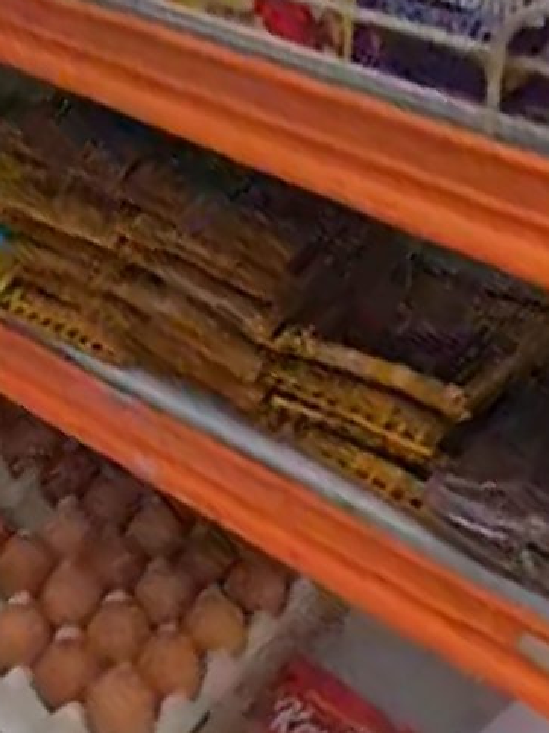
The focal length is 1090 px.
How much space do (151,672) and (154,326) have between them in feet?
0.905

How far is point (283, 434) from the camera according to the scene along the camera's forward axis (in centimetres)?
51.3

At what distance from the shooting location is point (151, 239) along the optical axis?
51.4 cm

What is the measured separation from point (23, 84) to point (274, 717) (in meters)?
0.448

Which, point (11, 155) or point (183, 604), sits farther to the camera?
point (183, 604)

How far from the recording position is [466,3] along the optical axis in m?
0.346

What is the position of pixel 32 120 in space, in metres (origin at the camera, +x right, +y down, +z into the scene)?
(-0.132, -0.133, 0.583)

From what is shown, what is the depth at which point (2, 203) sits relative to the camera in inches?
24.05

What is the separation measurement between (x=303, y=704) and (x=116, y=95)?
0.499 m

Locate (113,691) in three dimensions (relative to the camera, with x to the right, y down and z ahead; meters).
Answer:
(-0.104, 0.209, 0.689)

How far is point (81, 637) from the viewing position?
0.727 m

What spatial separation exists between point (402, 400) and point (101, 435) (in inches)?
7.59

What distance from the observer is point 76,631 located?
73.3 centimetres

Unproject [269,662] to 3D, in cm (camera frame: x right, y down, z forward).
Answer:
(-0.4, 20.6, 75.6)

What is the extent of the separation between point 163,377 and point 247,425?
0.165 feet

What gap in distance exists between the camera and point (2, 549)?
78.5cm

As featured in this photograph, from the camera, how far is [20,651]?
2.341 feet

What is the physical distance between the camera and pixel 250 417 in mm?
515
